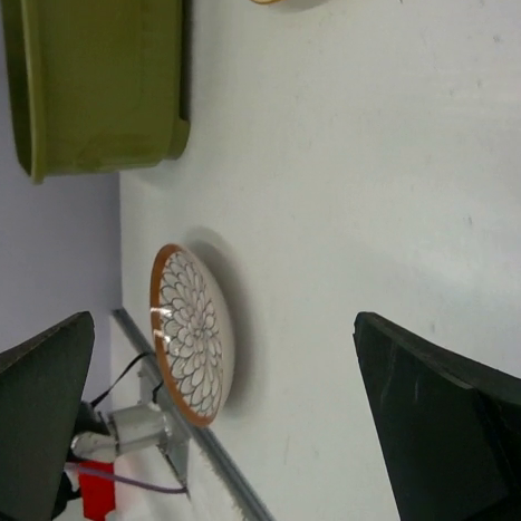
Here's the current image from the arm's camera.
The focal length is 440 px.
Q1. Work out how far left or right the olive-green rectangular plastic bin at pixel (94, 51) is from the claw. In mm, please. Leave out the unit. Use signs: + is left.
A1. 118

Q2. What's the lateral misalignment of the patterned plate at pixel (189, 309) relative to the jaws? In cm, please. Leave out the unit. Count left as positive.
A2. 4.2

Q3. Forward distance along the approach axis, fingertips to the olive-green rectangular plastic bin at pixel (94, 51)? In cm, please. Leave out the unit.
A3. 32.7

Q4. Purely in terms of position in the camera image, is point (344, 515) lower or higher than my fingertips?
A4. lower

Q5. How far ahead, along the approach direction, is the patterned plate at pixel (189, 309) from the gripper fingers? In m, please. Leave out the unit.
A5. 0.222

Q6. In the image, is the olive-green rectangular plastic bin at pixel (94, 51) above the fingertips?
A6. yes

